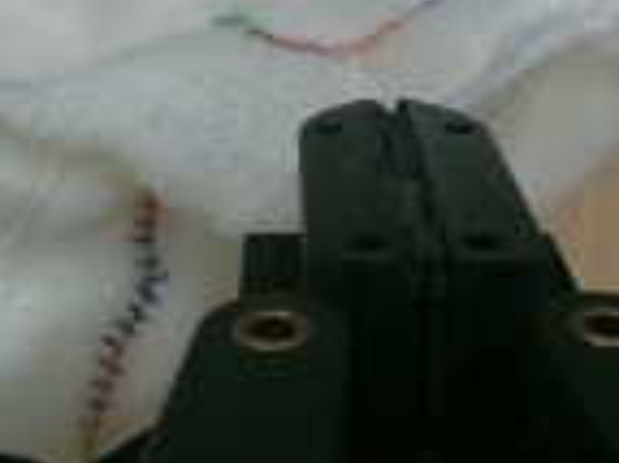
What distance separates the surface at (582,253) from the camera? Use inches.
Somewhere near 6.3 in.
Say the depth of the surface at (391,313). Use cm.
I'd say 8.5 cm.
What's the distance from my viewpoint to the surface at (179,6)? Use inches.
Looks like 7.3 in.
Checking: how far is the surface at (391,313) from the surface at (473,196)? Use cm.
Best guess: 1.5 cm.
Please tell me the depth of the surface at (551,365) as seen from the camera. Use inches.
The camera is 2.9 in from the surface at (551,365).
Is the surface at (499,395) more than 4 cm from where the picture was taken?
Yes
